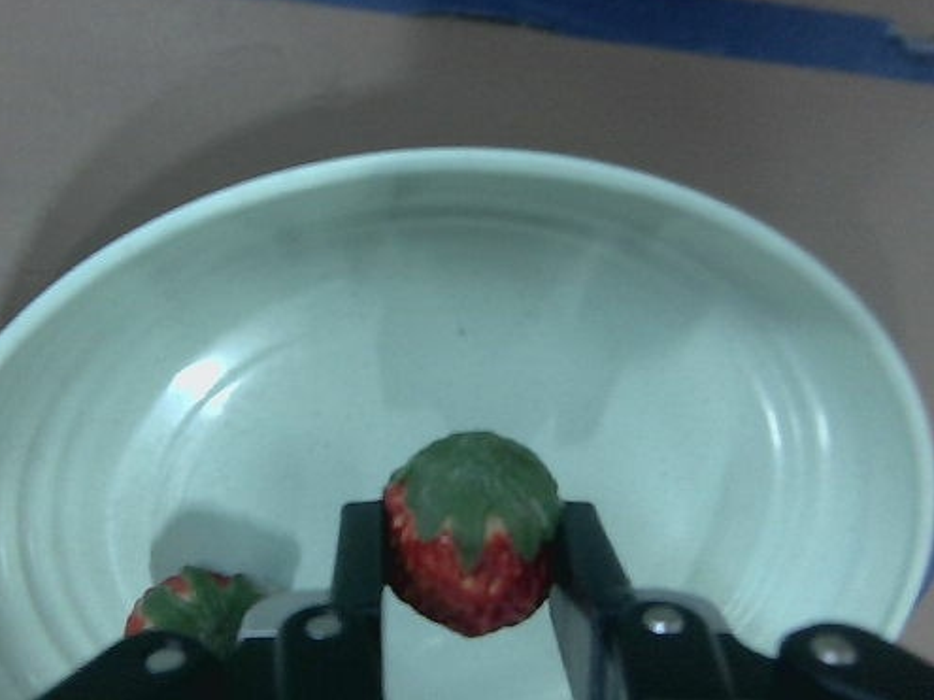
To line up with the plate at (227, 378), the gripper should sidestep left.
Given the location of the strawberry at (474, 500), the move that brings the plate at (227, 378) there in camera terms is 4.3 cm right, 1.8 cm down and 2.1 cm back.
